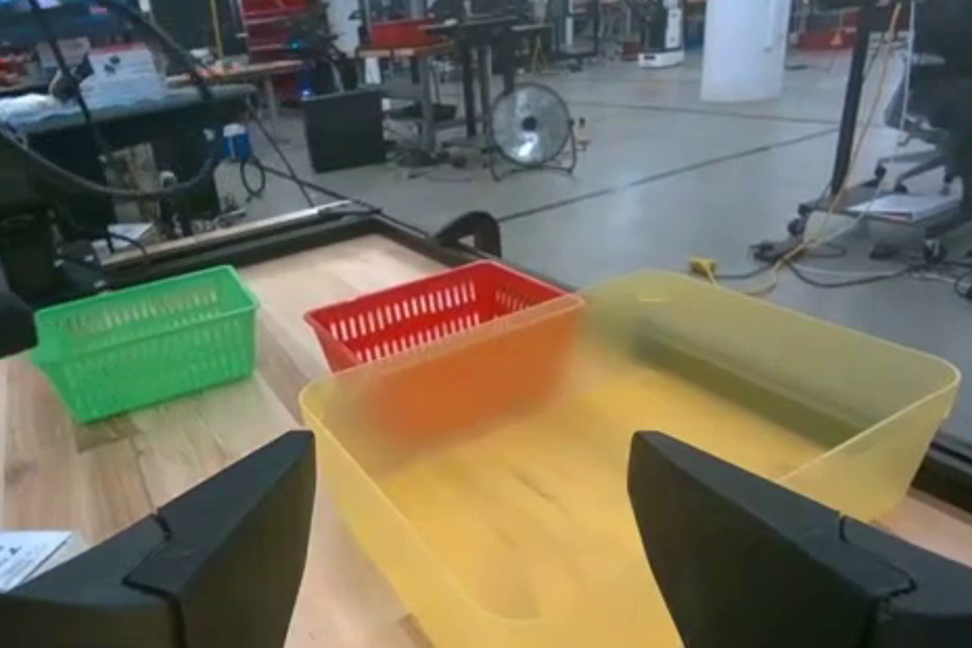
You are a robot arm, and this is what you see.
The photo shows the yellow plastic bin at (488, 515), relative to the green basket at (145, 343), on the right.
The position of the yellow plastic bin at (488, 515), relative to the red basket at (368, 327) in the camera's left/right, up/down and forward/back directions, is 0.068 meters to the right, 0.097 meters down and 0.132 meters back.
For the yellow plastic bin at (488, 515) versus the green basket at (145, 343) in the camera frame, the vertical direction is down.
